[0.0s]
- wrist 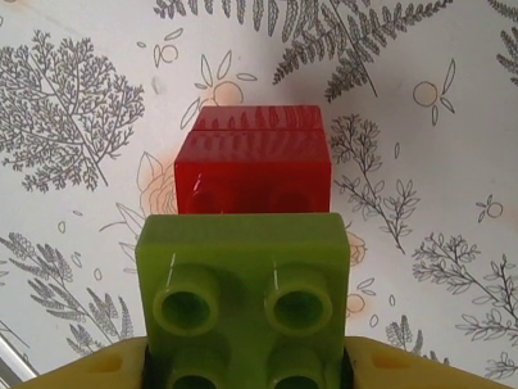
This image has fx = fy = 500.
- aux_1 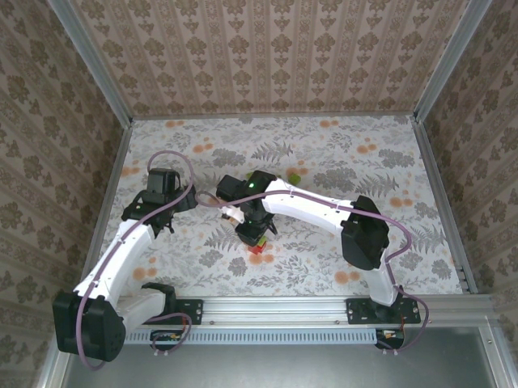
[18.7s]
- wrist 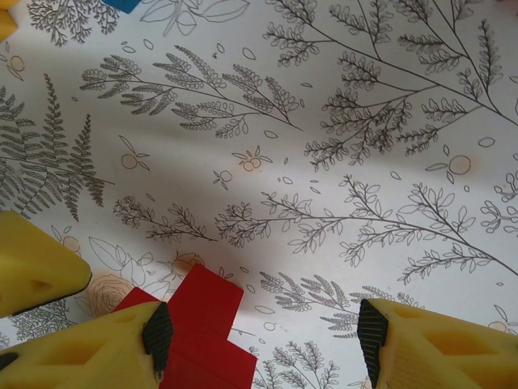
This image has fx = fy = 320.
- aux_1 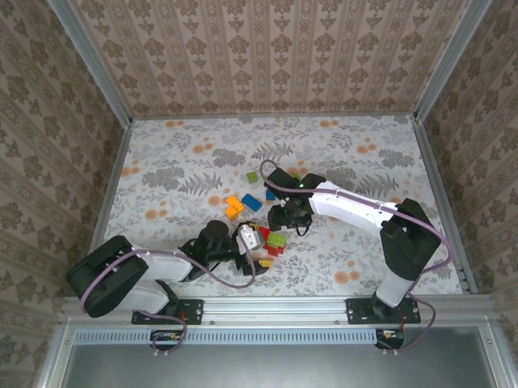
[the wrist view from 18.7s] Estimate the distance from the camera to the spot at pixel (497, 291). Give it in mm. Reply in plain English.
Around 155mm.

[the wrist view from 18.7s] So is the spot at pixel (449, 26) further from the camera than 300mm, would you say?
Nope.

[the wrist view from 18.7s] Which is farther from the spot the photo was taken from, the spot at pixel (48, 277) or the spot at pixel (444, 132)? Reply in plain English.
The farther one is the spot at pixel (444, 132).

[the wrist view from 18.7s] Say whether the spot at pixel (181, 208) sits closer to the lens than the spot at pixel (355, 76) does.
Nope.

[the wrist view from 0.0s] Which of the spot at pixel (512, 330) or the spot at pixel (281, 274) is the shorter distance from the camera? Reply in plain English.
Looks like the spot at pixel (281, 274).

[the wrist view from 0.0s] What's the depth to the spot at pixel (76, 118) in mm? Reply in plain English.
Its depth is about 178mm.

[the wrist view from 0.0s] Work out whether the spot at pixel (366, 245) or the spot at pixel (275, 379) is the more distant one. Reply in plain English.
The spot at pixel (366, 245), I'd say.

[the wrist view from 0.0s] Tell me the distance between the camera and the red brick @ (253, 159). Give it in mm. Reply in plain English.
About 96mm.

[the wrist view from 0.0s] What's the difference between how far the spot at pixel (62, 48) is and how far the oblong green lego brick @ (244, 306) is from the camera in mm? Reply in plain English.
About 90mm.

